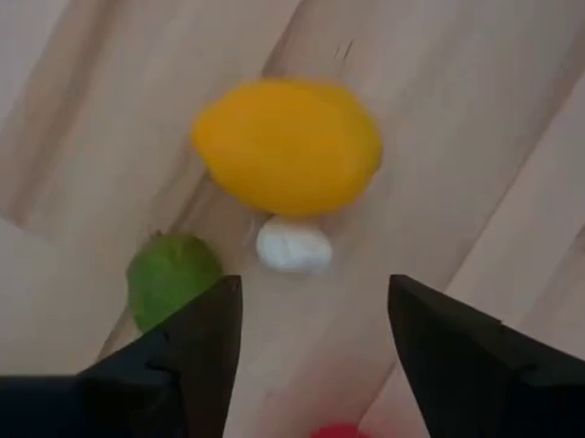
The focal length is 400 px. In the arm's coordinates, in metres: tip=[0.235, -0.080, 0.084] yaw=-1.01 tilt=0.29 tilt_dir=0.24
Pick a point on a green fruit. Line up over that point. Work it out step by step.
Green fruit: pixel (173, 279)
Spot straight below the gripper: (288, 248)
Error right in the picture ~ -0.052 m
Error up in the picture ~ -0.009 m
Picture right, in the arm's axes = (cos(yaw), sin(yaw)) = (cos(-1.01), sin(-1.01)) = (0.532, -0.847)
Picture up, in the arm's axes = (-sin(yaw), cos(yaw)) = (0.847, 0.532)
Move = error right * picture right + error up * picture up = -0.052 * (0.532, -0.847) + (-0.009) * (0.847, 0.532) = (-0.035, 0.039) m
New position = tip + move = (0.235, -0.080) + (-0.035, 0.039) = (0.200, -0.041) m
Distance to move = sqrt((-0.035)**2 + 0.039**2) = 0.052 m
Lined up before moving (within 0.02 m)? 0.052 >= 0.02, so no
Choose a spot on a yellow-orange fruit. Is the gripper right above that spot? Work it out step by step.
Yellow-orange fruit: pixel (287, 145)
Spot straight below the gripper: (288, 248)
Error right in the picture ~ -0.004 m
Error up in the picture ~ 0.046 m
Picture right, in the arm's axes = (cos(yaw), sin(yaw)) = (cos(-1.01), sin(-1.01)) = (0.532, -0.847)
Picture up, in the arm's axes = (-sin(yaw), cos(yaw)) = (0.847, 0.532)
Move = error right * picture right + error up * picture up = -0.004 * (0.532, -0.847) + 0.046 * (0.847, 0.532) = (0.037, 0.028) m
New position = tip + move = (0.235, -0.080) + (0.037, 0.028) = (0.272, -0.052) m
Distance to move = sqrt(0.037**2 + 0.028**2) = 0.046 m
Lined up (within 0.02 m)? 0.046 >= 0.02, so no
